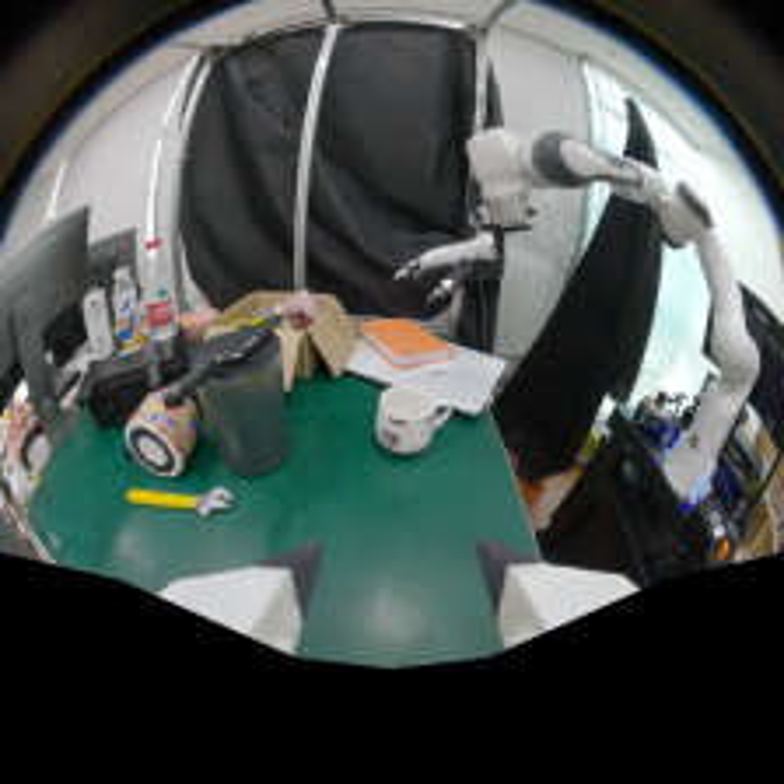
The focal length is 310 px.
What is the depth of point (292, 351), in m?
0.588
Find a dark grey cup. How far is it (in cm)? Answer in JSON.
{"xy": [246, 421], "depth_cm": 35.9}
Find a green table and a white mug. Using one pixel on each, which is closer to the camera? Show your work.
Green table: pixel (386, 526), depth ≈ 37.6 cm
White mug: pixel (407, 421), depth ≈ 43.8 cm
Comparison: 37.6 < 43.8
Closer to the camera: green table
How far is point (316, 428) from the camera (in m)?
0.527
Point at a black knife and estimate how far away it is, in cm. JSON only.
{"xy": [215, 358], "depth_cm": 31.0}
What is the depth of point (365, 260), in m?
0.833
